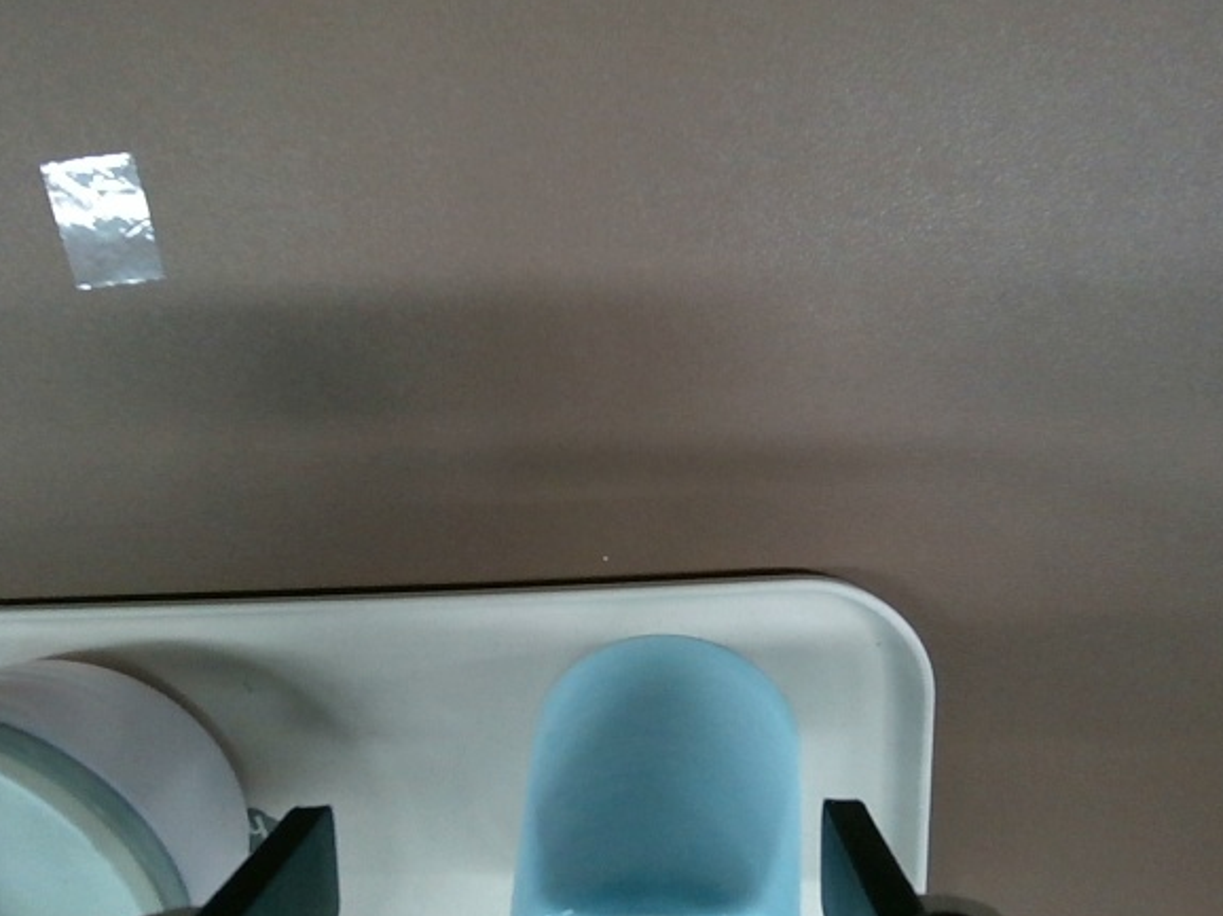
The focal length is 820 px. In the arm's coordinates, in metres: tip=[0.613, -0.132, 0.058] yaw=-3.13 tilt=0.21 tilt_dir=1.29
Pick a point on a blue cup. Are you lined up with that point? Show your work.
Blue cup: pixel (663, 832)
Going straight down, the gripper lands at: (583, 818)
Gap right in the picture ≈ 0.017 m
Gap up in the picture ≈ 0.004 m
Picture right, in the arm's axes = (cos(yaw), sin(yaw)) = (cos(-3.13), sin(-3.13)) = (-1.000, -0.012)
Picture up, in the arm's axes = (-sin(yaw), cos(yaw)) = (0.012, -1.000)
Move = gap right · picture right + gap up · picture up = 0.017 · (-1.000, -0.012) + 0.004 · (0.012, -1.000) = (-0.017, -0.004) m
New position = tip + move = (0.613, -0.132) + (-0.017, -0.004) = (0.596, -0.136) m
Distance to move = √((-0.017)² + (-0.004)²) = 0.017 m
Lined up (within 0.02 m)? 0.017 < 0.02, so yes
